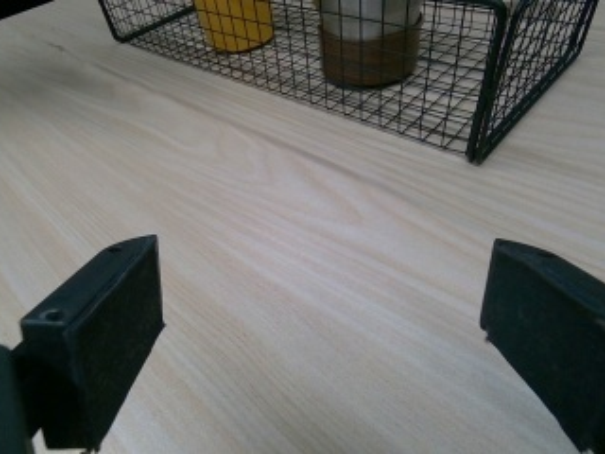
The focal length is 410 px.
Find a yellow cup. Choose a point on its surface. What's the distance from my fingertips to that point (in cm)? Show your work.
Where the fingertips would meet: pixel (313, 258), depth ≈ 11.2 cm
Yellow cup: pixel (235, 21), depth ≈ 33.0 cm
Ahead = object depth - fingertip depth = 33.0 - 11.2 = 21.8 cm
Right of the fingertips ≈ -4.5 cm
Down from the fingertips ≈ -17.5 cm
Distance = √(ahead² + right² + down²) = √(21.8² + (-4.5)² + (-17.5)²) = 28.3 cm
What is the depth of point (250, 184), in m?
0.226
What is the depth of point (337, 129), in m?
0.251
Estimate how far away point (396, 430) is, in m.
0.130
